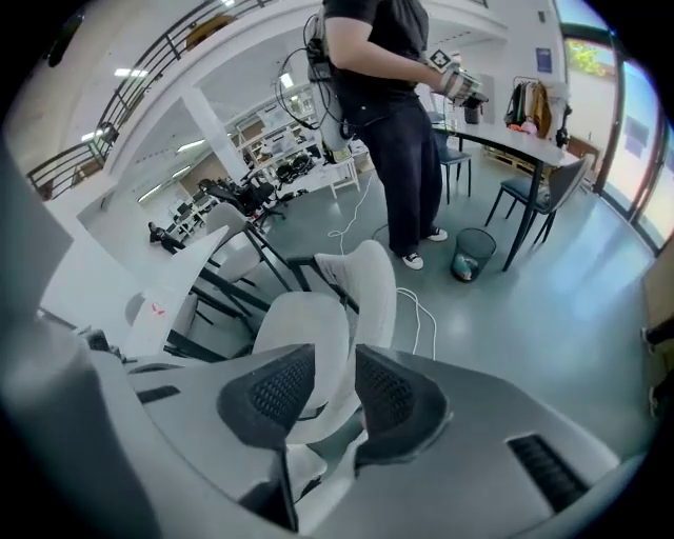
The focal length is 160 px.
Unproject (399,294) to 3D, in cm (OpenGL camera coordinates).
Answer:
(42.3, -16.3, -99.3)

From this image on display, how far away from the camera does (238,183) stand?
83.78 inches

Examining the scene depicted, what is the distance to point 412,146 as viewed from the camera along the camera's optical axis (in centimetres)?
59.8

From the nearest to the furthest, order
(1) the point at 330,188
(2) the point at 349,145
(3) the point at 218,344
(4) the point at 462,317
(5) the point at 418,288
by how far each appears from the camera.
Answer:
(4) the point at 462,317 < (5) the point at 418,288 < (3) the point at 218,344 < (2) the point at 349,145 < (1) the point at 330,188

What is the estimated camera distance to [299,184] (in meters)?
2.941

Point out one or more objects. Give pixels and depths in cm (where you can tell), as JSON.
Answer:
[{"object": "table", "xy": [158, 306]}, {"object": "chair seat", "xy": [300, 327], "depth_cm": 57.5}]

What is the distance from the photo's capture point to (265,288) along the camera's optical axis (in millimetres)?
1445

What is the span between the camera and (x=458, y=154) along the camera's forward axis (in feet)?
3.556

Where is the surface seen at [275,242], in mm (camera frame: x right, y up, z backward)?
(-738, 331, -1893)

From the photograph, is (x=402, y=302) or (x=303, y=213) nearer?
(x=402, y=302)

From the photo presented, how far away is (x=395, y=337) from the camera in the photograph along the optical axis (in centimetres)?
84.2

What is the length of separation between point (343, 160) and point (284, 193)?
1663 millimetres

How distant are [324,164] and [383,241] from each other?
54.26 inches

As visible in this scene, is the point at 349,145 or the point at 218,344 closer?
the point at 218,344

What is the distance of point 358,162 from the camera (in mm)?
2581

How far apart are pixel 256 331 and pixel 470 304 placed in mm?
1546

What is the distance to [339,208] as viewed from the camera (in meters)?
1.895

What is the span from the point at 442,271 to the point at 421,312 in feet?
1.147
